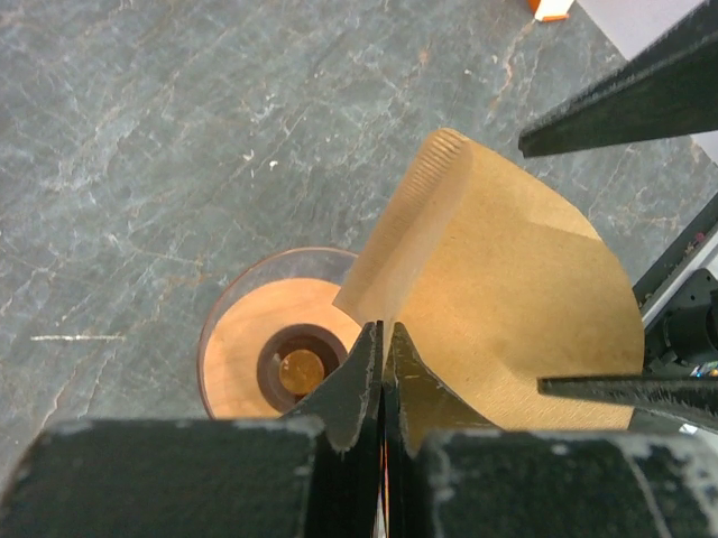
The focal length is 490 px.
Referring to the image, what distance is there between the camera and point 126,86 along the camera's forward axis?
47.9 cm

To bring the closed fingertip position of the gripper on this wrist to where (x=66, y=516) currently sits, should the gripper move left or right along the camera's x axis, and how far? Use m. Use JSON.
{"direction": "left", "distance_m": 0.026}

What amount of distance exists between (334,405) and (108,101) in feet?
1.598

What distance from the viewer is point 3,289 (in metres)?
0.412

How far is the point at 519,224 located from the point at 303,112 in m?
0.411

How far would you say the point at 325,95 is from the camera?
0.525 m

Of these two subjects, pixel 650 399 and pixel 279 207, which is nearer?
pixel 650 399

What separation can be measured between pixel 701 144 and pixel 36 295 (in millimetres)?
802

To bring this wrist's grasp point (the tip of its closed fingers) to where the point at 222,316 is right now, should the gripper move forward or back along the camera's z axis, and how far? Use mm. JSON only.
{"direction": "forward", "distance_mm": 157}

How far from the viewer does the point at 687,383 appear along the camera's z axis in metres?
0.106

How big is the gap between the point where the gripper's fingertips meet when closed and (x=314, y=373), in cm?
18.1

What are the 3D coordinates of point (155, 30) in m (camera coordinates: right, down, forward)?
(-0.205, -0.241, 0.501)

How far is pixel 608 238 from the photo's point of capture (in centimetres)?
56.1

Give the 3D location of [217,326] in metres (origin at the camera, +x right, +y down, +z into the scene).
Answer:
(-0.086, 0.035, 0.302)

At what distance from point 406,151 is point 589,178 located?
0.774ft

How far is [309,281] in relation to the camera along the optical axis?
0.322m

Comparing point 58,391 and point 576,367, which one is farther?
point 58,391

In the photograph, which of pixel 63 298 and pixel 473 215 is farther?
pixel 63 298

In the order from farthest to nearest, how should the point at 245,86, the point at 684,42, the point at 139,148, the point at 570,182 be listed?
1. the point at 570,182
2. the point at 245,86
3. the point at 139,148
4. the point at 684,42

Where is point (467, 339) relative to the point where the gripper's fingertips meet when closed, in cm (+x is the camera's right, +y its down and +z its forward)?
(2.7, 0.4, 0.7)

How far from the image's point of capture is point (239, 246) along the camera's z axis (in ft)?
1.519

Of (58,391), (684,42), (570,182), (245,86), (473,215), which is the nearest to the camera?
(684,42)

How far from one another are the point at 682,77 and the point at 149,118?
0.466 meters

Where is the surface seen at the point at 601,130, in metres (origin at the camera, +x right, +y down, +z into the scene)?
(0.074, -0.042, 0.143)

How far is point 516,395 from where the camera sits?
0.158 meters

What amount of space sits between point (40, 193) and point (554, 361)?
1.486 feet

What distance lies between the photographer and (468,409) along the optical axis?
3.17 inches
